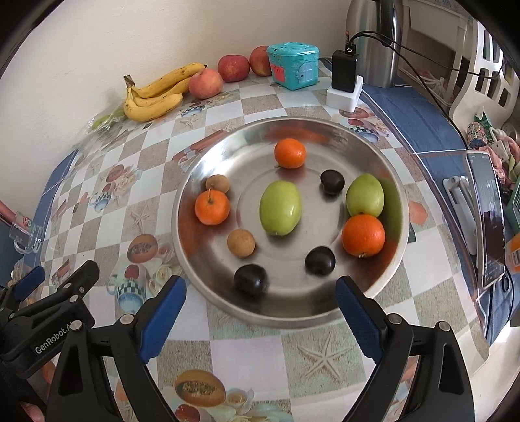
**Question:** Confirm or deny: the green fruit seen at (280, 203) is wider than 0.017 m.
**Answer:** Yes

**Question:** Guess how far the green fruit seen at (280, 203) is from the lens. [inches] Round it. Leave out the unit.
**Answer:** 7

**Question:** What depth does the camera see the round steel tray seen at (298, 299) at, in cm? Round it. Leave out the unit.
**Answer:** 16

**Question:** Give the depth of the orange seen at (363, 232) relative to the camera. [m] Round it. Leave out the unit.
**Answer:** 0.14

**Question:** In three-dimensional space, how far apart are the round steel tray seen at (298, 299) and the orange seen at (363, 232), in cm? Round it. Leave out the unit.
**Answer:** 8

